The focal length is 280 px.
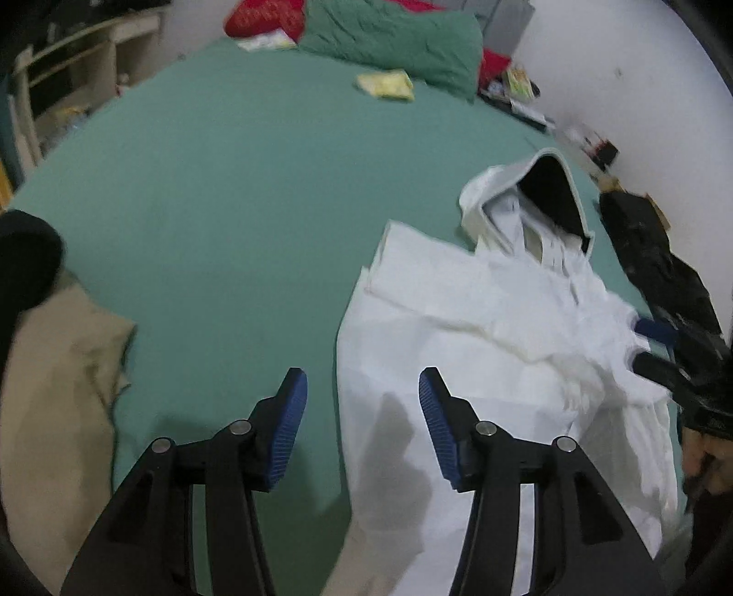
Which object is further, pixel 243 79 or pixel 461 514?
pixel 243 79

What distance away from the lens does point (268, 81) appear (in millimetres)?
387

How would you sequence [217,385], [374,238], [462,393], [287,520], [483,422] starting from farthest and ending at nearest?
[374,238], [462,393], [217,385], [287,520], [483,422]

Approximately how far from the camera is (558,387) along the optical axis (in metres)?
0.18

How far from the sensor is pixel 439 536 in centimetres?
10.5

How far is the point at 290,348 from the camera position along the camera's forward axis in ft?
0.51

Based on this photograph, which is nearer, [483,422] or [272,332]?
[483,422]

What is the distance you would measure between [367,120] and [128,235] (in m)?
0.35

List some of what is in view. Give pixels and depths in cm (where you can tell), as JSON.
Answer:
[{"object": "green bed sheet", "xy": [228, 206], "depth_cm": 20.0}, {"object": "large white hooded garment", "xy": [481, 358], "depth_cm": 17.3}, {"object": "beige cloth", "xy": [60, 390]}, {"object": "red pillow", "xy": [265, 18]}, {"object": "green pillow", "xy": [393, 41]}, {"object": "yellow packet", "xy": [387, 85], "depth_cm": 44.9}]

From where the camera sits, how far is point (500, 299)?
0.670 feet

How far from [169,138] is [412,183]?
29.5cm

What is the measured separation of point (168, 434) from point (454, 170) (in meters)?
0.40

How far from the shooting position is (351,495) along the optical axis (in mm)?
114

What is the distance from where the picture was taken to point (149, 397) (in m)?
0.12

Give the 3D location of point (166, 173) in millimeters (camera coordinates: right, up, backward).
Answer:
(-191, 122, -204)

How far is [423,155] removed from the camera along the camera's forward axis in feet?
1.09

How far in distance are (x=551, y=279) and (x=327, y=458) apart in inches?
10.28

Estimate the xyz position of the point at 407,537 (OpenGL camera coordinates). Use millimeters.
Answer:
(22, -119, -103)
